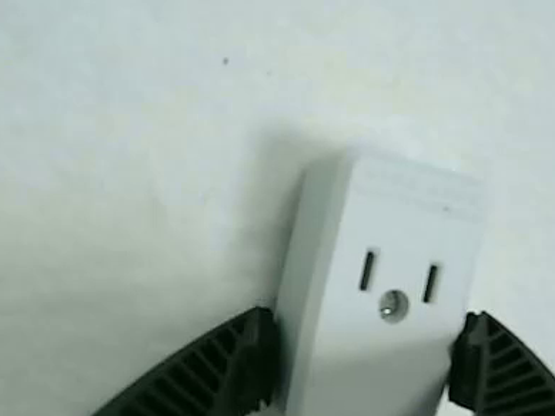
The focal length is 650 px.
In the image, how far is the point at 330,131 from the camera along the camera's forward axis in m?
0.149

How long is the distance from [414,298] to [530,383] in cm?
2.7

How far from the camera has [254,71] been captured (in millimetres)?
143

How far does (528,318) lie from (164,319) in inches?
3.68

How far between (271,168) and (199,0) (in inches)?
1.51

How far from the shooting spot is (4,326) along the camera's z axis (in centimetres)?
13.3

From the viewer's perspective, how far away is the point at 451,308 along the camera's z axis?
12.5 cm

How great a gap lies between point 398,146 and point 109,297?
7.5cm

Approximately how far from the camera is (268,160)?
0.477 feet

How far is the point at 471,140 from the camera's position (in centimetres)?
15.9

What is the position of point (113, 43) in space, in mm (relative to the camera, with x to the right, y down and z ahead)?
(-33, -34, 135)

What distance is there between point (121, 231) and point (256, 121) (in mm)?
38

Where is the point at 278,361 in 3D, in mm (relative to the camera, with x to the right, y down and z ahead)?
(0, 31, 130)

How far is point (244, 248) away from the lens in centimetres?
14.5

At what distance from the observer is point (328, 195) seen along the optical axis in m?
0.122

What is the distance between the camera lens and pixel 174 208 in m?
0.140

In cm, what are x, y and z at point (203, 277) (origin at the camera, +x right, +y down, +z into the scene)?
(-1.6, 1.5, 14.3)

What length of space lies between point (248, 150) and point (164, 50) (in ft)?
0.089
